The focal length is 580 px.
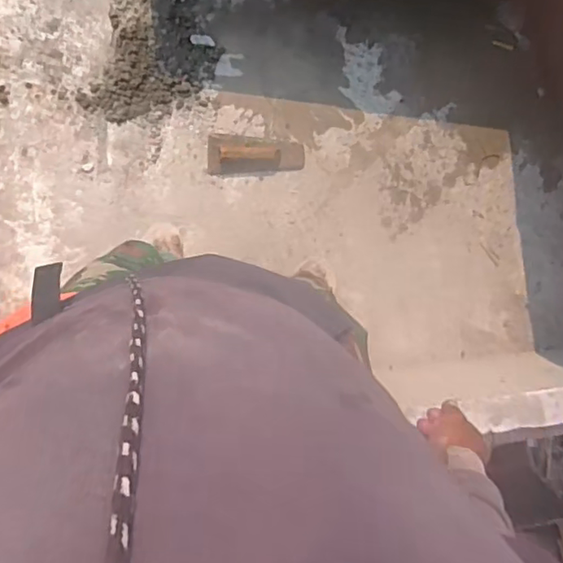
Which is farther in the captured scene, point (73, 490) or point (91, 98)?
point (91, 98)

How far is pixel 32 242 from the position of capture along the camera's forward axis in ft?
4.413

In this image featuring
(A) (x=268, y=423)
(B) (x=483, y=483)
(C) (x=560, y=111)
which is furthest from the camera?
(C) (x=560, y=111)

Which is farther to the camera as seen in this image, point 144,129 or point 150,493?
point 144,129

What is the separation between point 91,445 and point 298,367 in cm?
13.9

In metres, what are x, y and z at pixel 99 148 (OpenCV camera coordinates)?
(-0.443, -0.323, 1.341)

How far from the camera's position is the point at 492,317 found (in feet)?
5.175

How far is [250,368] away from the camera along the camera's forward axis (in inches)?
12.21

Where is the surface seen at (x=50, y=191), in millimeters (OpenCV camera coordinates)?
(-558, -217, 1336)

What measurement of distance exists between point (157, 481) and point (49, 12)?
4.535 feet

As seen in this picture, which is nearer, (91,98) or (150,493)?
(150,493)

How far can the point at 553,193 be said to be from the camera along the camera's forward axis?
5.033 feet

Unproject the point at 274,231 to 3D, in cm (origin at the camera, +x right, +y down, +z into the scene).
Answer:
(-2.1, -12.9, 142.8)

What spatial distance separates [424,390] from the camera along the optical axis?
154.9 centimetres

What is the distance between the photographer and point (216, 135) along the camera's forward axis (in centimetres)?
136.1

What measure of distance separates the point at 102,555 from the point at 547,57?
1604 millimetres

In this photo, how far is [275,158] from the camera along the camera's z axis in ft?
4.577

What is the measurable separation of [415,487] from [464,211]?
1.354 m

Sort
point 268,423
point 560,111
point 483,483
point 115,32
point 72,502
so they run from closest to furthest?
1. point 72,502
2. point 268,423
3. point 483,483
4. point 115,32
5. point 560,111

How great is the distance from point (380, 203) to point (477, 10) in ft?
1.839

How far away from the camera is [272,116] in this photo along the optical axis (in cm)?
141.4

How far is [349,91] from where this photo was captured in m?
1.432

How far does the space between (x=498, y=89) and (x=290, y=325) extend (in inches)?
53.42
